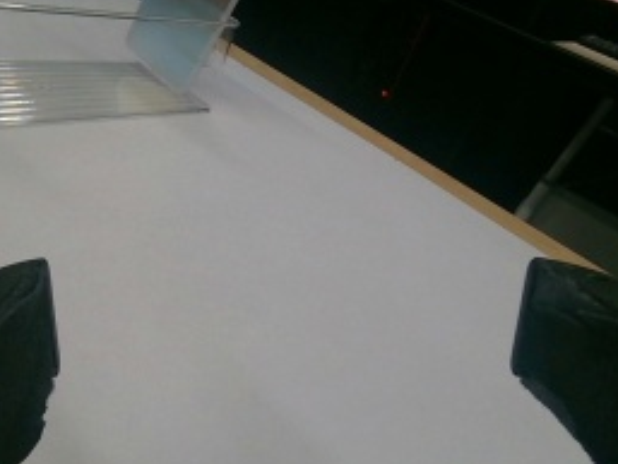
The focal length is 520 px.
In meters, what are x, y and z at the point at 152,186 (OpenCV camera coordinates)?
(-0.094, -0.028, 0.306)

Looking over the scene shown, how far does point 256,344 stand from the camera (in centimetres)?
23.3

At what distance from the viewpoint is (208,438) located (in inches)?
7.30

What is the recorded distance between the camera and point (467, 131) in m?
1.75

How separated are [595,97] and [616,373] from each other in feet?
5.36

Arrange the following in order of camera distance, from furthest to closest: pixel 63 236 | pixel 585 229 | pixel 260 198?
pixel 585 229 > pixel 260 198 > pixel 63 236

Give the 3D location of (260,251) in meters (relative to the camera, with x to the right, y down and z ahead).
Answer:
(-0.028, 0.011, 0.294)

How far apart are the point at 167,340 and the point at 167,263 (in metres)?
0.05

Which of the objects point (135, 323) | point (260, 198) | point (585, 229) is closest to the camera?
point (135, 323)

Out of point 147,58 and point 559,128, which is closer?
point 147,58

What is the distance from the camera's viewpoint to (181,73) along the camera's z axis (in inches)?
16.39

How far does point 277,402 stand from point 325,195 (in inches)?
7.73

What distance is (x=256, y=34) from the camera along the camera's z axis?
162.9 centimetres

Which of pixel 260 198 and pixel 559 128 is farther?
pixel 559 128

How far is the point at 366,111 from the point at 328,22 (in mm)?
489

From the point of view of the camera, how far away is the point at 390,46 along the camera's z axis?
1.88 m

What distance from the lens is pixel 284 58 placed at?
64.04 inches

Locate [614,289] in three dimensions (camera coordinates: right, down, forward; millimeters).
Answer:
(45, 9, 84)

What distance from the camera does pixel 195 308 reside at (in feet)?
0.78

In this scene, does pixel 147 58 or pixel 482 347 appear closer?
pixel 482 347

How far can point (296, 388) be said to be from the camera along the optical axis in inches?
8.74

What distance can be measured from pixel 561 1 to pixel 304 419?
1.56 m
